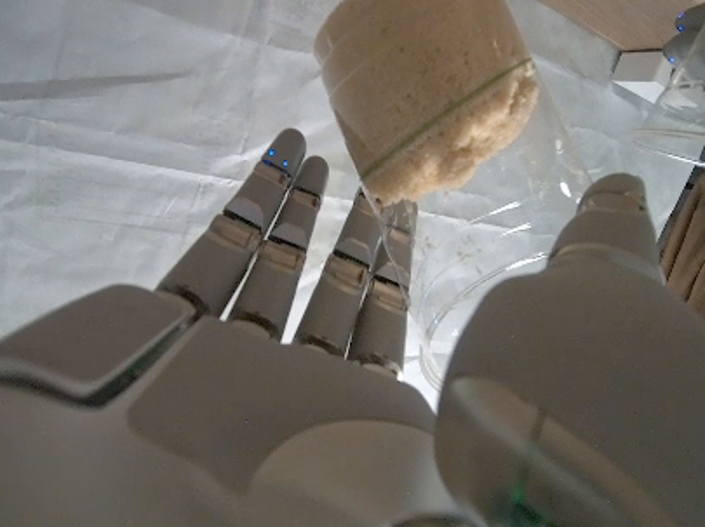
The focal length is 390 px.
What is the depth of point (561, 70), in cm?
62.4
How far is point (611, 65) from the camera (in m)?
0.67
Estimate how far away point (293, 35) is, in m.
0.45
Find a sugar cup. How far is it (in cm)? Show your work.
Position in the image: (429, 75)
Opposite edges: (363, 183), (561, 123)
Size in the image = √((561 − 363)² + (183 − 123)²) = 207 px
Actual size ≈ 5.8 cm
Distance = focal length × actual size ÷ size in the image = 390 × 5.8 ÷ 207 = 10.9 cm
